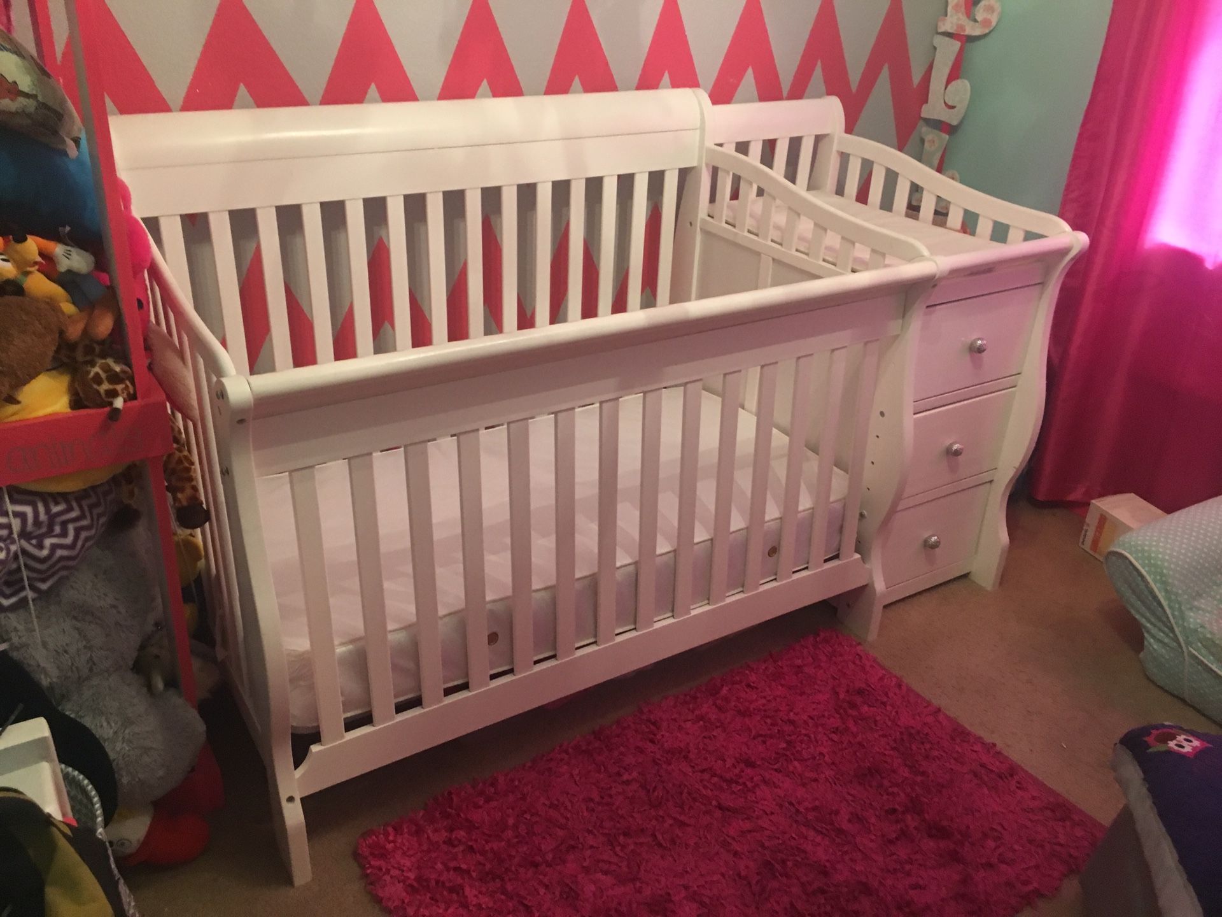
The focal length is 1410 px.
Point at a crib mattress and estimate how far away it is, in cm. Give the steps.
Location: (499, 546)
Edges: (279, 604), (841, 472)
Apparent size = sqrt((841 - 279)**2 + (604 - 472)**2) = 577 px
Real size ~ 108.1 cm
Depth = focal length * real size / apparent size = 1410 * 108.1 / 577 = 264.2 cm
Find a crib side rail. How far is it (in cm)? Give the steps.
Location: (552, 400)
Edges: (254, 591), (909, 346)
Apparent size = sqrt((909 - 254)**2 + (591 - 346)**2) = 699 px
Real size ~ 120.5 cm
Depth = focal length * real size / apparent size = 1410 * 120.5 / 699 = 243.1 cm
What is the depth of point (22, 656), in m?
2.212
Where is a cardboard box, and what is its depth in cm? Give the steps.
Location: (1115, 521)
Edges: (1082, 539), (1146, 503)
Apparent size = sqrt((1146 - 1082)**2 + (539 - 503)**2) = 73 px
Real size ~ 18.1 cm
Depth = focal length * real size / apparent size = 1410 * 18.1 / 73 = 349.6 cm
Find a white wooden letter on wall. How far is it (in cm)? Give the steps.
Location: (944, 91)
Edges: (945, 35), (948, 123)
Apparent size = sqrt((948 - 945)**2 + (123 - 35)**2) = 88 px
Real size ~ 22.9 cm
Depth = focal length * real size / apparent size = 1410 * 22.9 / 88 = 366.9 cm
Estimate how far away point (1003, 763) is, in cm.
272.9
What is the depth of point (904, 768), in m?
2.697
